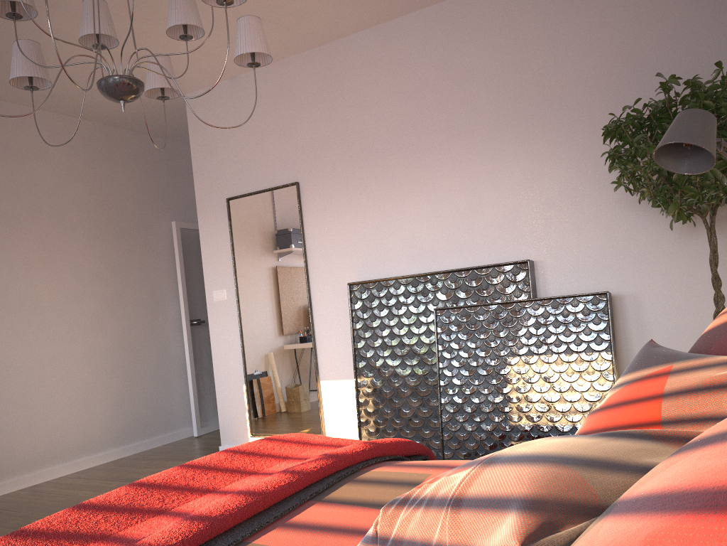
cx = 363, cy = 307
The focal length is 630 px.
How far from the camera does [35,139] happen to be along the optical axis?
498cm

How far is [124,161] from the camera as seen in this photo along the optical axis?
5720 mm

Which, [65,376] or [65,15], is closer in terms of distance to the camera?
[65,15]

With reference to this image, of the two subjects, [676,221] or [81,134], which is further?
[81,134]

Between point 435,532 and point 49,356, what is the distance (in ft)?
15.6

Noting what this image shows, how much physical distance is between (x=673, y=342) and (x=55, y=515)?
10.0 feet

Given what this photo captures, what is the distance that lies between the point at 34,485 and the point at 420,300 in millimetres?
3201

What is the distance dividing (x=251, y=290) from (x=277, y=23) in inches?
74.1

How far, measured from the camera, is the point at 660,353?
157 centimetres

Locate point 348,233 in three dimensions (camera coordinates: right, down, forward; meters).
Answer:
(-0.10, -0.51, 4.36)

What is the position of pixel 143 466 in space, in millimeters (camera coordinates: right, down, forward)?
(-1746, 1252, 4978)

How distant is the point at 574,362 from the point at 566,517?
2.85 metres

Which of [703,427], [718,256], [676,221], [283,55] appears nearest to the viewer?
[703,427]

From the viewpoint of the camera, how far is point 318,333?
14.9 feet

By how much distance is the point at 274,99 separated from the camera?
182 inches

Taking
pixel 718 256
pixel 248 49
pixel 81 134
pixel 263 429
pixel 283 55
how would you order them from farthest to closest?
pixel 81 134 > pixel 263 429 > pixel 283 55 > pixel 718 256 > pixel 248 49

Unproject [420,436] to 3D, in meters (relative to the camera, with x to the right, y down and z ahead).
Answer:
(0.36, 0.82, 4.00)

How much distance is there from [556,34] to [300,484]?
3055 millimetres

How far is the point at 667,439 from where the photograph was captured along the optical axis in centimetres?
104

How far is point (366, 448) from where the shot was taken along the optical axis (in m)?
2.02

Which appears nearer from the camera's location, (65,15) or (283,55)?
(65,15)

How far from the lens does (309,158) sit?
4.49 m

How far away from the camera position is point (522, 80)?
3.71 m
